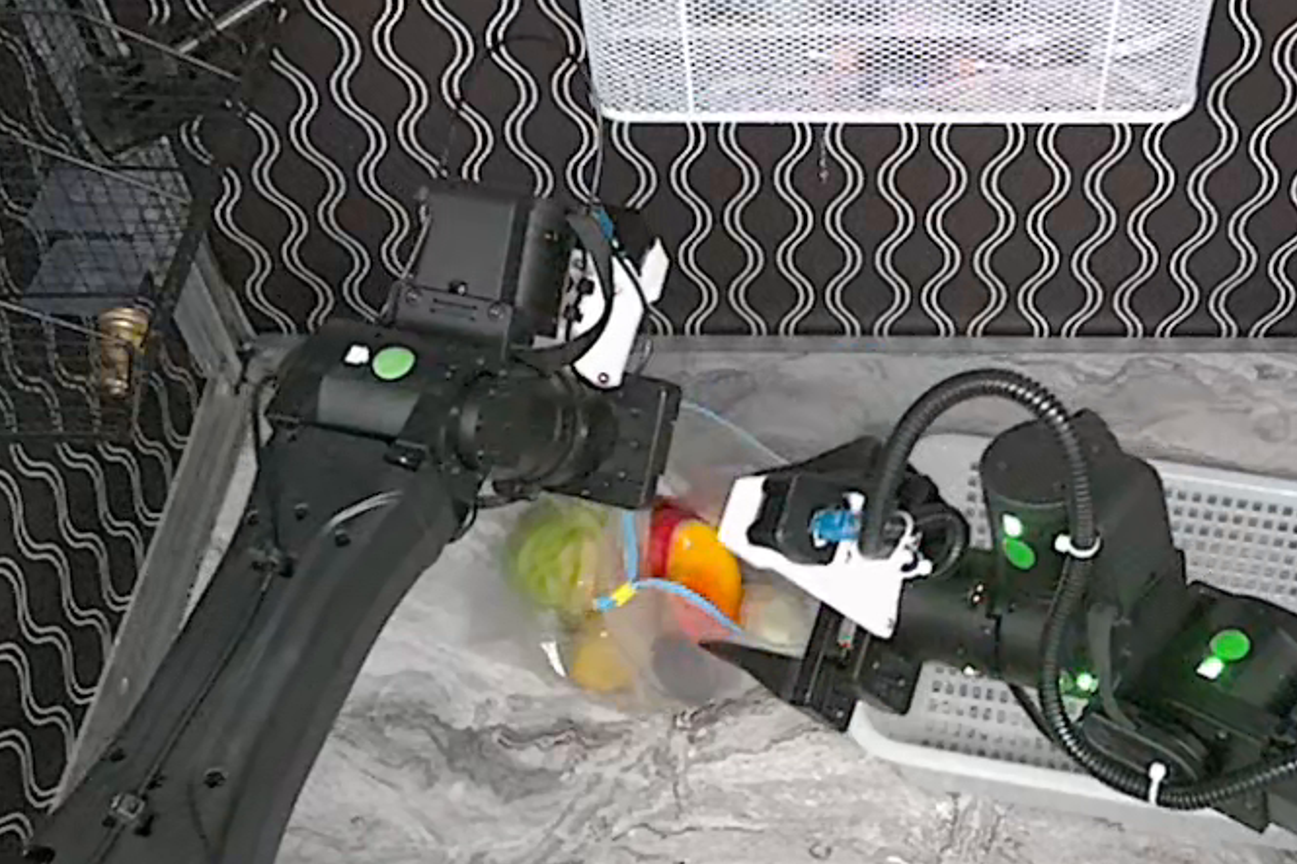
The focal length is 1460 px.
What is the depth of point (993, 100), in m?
0.924
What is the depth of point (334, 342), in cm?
55.9
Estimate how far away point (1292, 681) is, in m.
0.558
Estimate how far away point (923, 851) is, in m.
0.945
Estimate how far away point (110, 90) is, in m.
0.955
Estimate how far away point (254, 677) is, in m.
0.481
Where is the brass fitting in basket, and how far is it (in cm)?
(119, 328), 82.9 cm
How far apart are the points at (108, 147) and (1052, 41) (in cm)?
62.0
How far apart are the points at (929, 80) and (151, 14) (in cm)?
56.2
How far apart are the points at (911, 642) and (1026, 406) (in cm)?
17.5
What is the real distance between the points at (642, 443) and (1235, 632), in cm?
30.0
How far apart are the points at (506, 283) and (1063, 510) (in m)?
0.253
